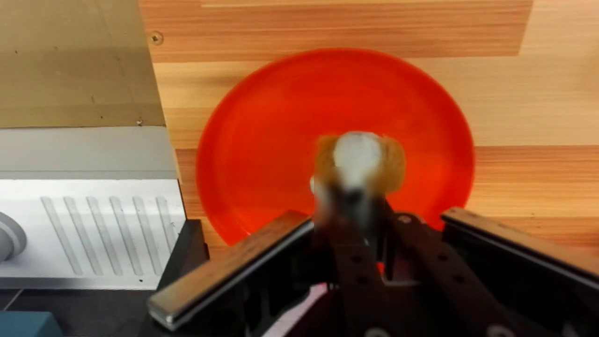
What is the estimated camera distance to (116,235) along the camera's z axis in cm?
30.8

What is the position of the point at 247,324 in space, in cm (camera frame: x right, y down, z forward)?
(-1.4, 4.1, 9.0)

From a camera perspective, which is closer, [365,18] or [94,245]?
[365,18]

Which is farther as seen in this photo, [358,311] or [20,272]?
[20,272]

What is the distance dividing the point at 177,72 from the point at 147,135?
0.117 m

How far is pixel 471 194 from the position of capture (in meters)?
0.272

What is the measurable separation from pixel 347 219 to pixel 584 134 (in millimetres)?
223

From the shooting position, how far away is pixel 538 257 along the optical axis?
103 mm

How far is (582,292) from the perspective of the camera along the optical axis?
0.091 m

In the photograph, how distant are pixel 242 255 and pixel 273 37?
6.53 inches

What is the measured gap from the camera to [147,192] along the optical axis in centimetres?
28.7

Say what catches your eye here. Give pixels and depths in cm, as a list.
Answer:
- animal plush toy [358,154]: 16.0 cm

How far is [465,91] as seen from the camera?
23.3 centimetres

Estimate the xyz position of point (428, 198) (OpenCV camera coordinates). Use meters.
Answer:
(0.100, 0.023, 0.269)

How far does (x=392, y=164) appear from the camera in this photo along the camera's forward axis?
16.3 centimetres

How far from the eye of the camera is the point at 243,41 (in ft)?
0.753

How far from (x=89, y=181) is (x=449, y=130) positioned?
284mm

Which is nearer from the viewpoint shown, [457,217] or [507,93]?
[457,217]
